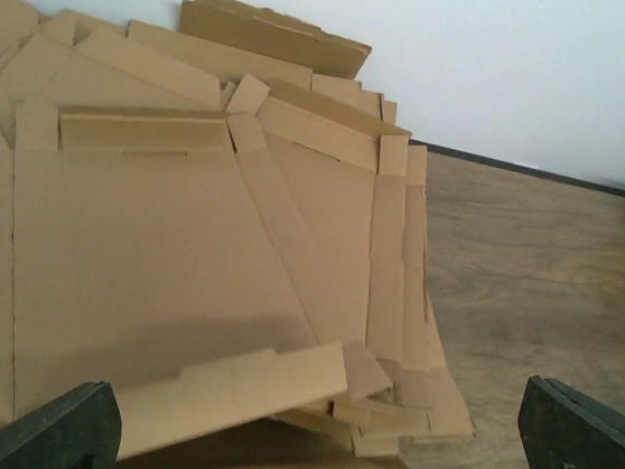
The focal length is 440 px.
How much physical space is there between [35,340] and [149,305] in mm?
62

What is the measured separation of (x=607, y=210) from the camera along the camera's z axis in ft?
2.070

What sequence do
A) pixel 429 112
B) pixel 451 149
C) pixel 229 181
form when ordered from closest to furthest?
pixel 229 181
pixel 429 112
pixel 451 149

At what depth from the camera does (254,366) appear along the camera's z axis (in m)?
0.220

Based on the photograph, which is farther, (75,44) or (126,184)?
(75,44)

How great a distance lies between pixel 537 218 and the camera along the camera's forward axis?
1.806 feet

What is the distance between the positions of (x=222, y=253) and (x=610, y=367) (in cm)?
41.9

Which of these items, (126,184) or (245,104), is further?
(245,104)

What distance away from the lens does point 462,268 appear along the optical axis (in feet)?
1.471

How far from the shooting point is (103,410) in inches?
3.47

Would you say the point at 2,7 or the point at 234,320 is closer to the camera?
the point at 234,320

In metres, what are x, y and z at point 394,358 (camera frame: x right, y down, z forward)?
(0.061, 0.092, 0.322)

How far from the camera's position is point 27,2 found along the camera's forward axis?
1.233 ft

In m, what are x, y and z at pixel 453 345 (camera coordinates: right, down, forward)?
(0.126, 0.099, 0.388)

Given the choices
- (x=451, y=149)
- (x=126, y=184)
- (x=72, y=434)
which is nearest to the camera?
(x=72, y=434)

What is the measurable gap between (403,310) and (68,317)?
23.7cm

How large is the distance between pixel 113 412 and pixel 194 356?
0.552ft

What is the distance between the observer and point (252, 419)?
0.216 metres

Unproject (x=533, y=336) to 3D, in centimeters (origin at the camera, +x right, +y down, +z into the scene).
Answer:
(22.2, 10.2, 43.2)

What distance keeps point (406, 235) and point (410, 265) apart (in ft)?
0.104

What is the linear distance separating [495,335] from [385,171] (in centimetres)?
19.0

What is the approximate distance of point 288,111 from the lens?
42.6cm

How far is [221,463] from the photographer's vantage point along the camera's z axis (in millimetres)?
237
